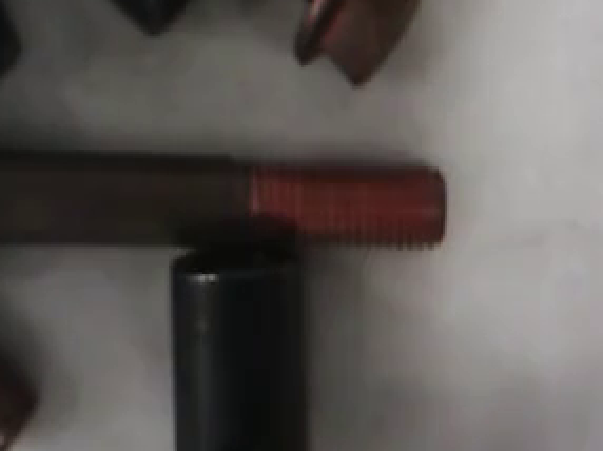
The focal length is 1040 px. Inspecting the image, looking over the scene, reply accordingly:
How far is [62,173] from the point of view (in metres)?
0.128

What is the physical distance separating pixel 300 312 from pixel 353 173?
18 millimetres

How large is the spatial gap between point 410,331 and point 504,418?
0.017 metres

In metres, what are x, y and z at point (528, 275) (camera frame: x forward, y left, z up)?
(0.135, -0.030, -0.007)

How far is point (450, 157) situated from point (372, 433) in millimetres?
37

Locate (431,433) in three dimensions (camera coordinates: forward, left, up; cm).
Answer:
(13.5, -1.7, -2.7)

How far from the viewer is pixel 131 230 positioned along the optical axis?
0.421ft

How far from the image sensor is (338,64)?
12.7 cm

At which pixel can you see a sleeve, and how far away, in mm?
(237,365), 122 mm

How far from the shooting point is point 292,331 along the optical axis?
0.125m

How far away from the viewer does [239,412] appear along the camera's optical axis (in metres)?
0.122

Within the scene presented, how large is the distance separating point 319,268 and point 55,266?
0.106 feet

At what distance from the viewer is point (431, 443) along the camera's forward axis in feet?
0.444

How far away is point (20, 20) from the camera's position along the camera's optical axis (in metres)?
0.133

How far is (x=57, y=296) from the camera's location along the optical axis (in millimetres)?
134
